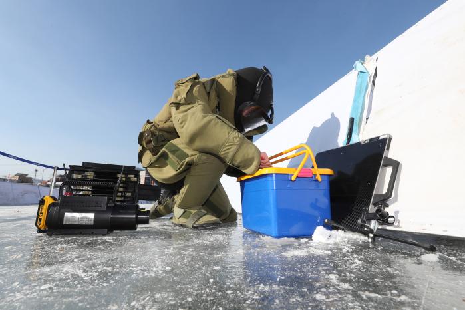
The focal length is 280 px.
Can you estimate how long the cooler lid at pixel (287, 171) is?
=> Roughly 36.7 cm.
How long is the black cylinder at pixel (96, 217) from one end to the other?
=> Estimated 37.5 cm.
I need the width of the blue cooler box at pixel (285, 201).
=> Approximately 33.8 cm.
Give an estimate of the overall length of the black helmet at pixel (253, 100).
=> Best guess, 38.5 cm.
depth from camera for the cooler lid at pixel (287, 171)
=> I'd estimate 105.4 cm.
